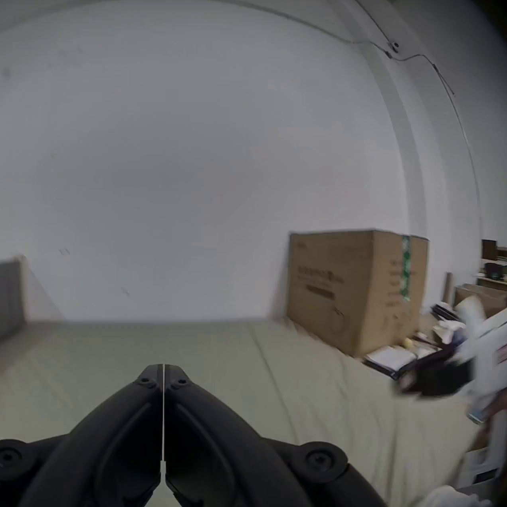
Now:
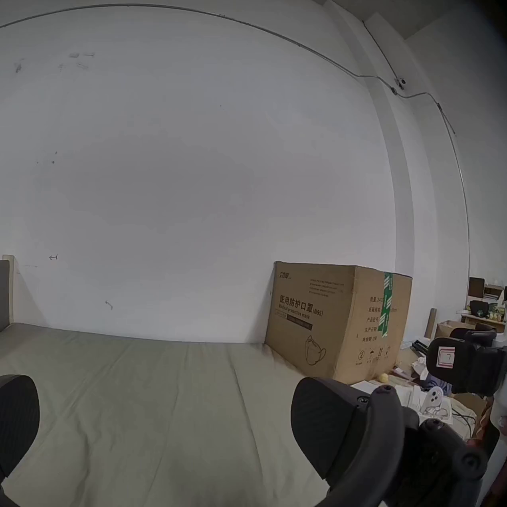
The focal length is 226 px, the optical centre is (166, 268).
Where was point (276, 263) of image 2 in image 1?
[291, 235]
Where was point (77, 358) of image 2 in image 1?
[98, 349]
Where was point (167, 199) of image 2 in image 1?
[173, 179]
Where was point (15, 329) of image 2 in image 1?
[32, 327]
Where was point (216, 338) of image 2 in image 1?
[236, 315]
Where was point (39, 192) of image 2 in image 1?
[41, 186]
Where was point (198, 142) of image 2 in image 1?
[198, 118]
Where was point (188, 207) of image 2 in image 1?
[195, 185]
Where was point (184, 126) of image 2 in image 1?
[182, 104]
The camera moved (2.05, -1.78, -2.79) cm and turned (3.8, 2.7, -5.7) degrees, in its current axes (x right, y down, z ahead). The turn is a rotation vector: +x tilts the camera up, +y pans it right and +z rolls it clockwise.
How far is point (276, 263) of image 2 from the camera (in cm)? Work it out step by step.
In image 1: (291, 235)
Lens distortion: too large to triangulate
Depth by eye ≈ 123.7 cm
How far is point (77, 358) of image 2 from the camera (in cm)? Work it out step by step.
In image 1: (98, 349)
Lens distortion: too large to triangulate
Depth by eye ≈ 82.6 cm
